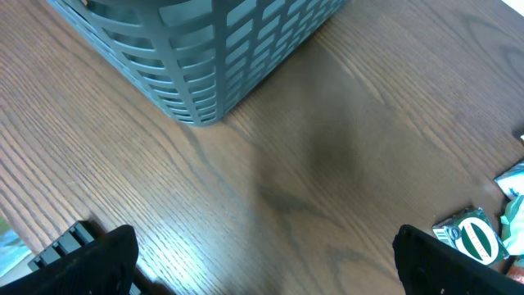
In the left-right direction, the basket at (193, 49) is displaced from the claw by 44mm to the left.
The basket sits 168mm from the camera.
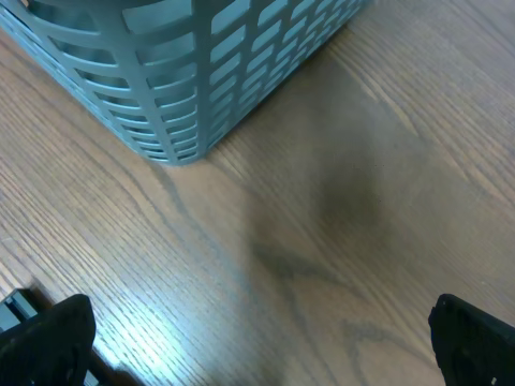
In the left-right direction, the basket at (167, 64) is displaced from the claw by 41mm to the left.
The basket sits 157mm from the camera.
